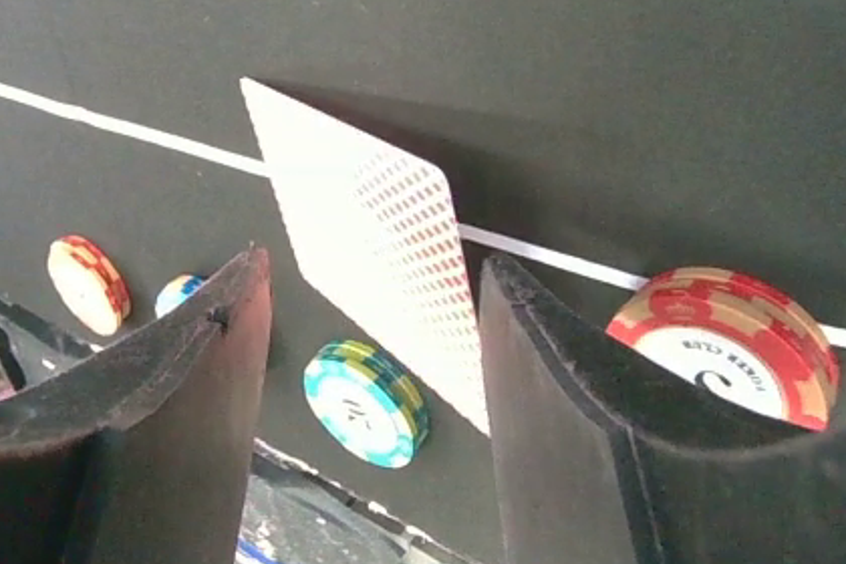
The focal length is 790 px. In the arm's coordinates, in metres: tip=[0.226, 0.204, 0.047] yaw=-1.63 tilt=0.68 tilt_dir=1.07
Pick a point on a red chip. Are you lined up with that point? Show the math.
Red chip: at (728, 345)
Going straight down, the gripper lands at: (442, 208)
Offset right in the picture ≈ 0.060 m
Offset up in the picture ≈ -0.002 m
Picture right, in the arm's axes = (cos(yaw), sin(yaw)) = (cos(-1.63), sin(-1.63)) = (-0.059, -0.998)
Picture up, in the arm's axes = (-sin(yaw), cos(yaw)) = (0.998, -0.059)
Move = offset right * picture right + offset up * picture up = 0.060 * (-0.059, -0.998) + (-0.002) * (0.998, -0.059) = (-0.006, -0.060) m
New position = tip + move = (0.226, 0.204) + (-0.006, -0.060) = (0.220, 0.144) m
Distance to move = sqrt((-0.006)^2 + (-0.060)^2) = 0.060 m
Lined up (within 0.02 m)? 0.060 >= 0.02, so no
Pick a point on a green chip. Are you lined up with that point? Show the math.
Green chip: at (367, 403)
Going straight down, the gripper lands at: (442, 208)
Offset right in the picture ≈ -0.022 m
Offset up in the picture ≈ -0.081 m
Picture right, in the arm's axes = (cos(yaw), sin(yaw)) = (cos(-1.63), sin(-1.63)) = (-0.059, -0.998)
Picture up, in the arm's axes = (-sin(yaw), cos(yaw)) = (0.998, -0.059)
Move = offset right * picture right + offset up * picture up = -0.022 * (-0.059, -0.998) + (-0.081) * (0.998, -0.059) = (-0.080, 0.027) m
New position = tip + move = (0.226, 0.204) + (-0.080, 0.027) = (0.146, 0.231) m
Distance to move = sqrt((-0.080)^2 + 0.027^2) = 0.084 m
Lined up (within 0.02 m)? 0.084 >= 0.02, so no
